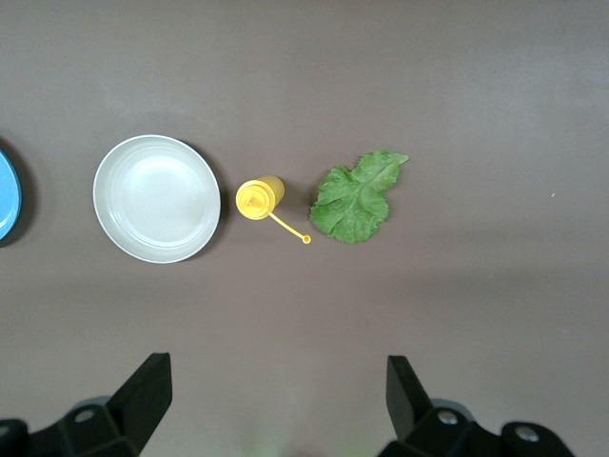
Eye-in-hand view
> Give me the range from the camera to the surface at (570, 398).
Looks like 63.9 cm.
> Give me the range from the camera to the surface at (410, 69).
Looks like 53.6 cm.
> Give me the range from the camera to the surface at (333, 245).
Looks like 59.6 cm.
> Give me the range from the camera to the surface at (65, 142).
Looks like 57.4 cm.
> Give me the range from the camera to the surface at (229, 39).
Looks like 53.6 cm.
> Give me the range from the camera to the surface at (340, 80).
Looks like 54.3 cm.
